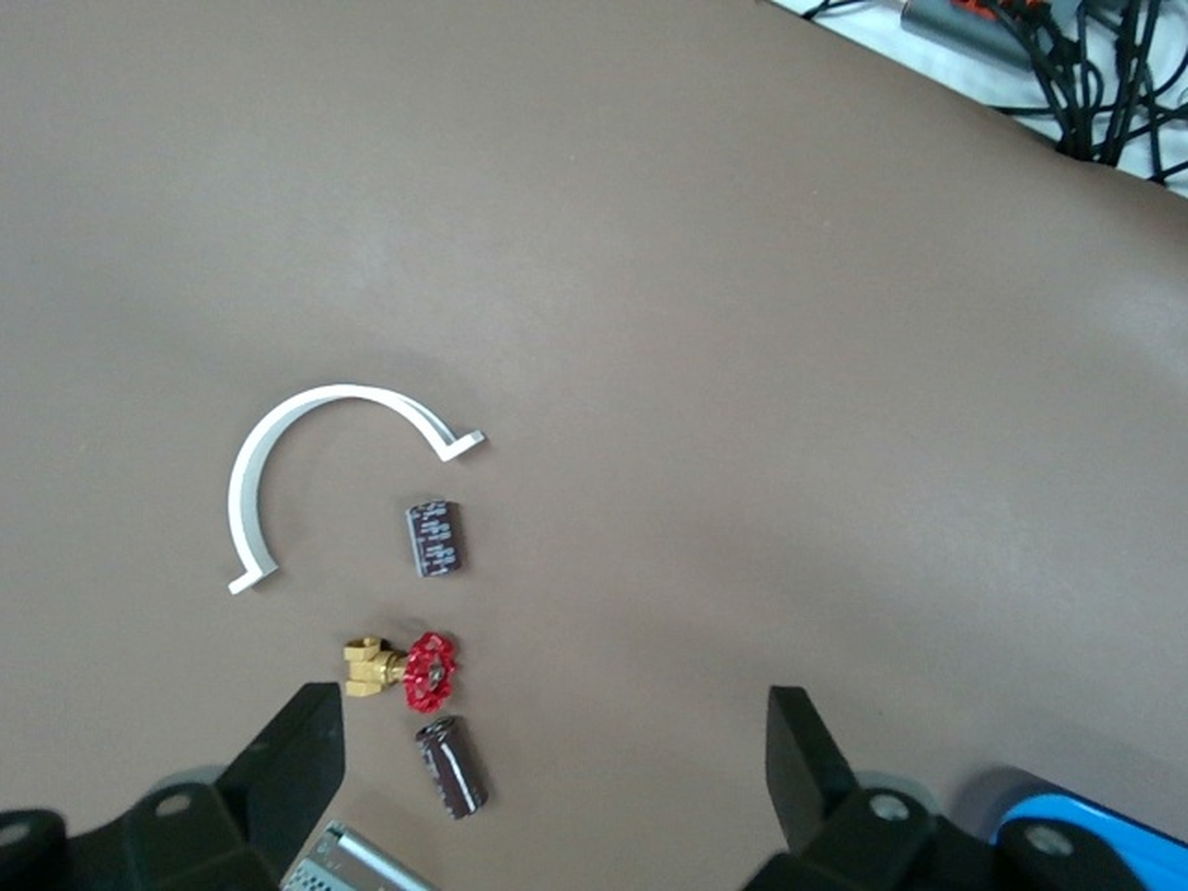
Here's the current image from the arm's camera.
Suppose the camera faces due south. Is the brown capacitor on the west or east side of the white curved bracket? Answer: west
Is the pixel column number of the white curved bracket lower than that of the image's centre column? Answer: yes
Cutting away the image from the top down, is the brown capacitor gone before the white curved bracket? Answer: no
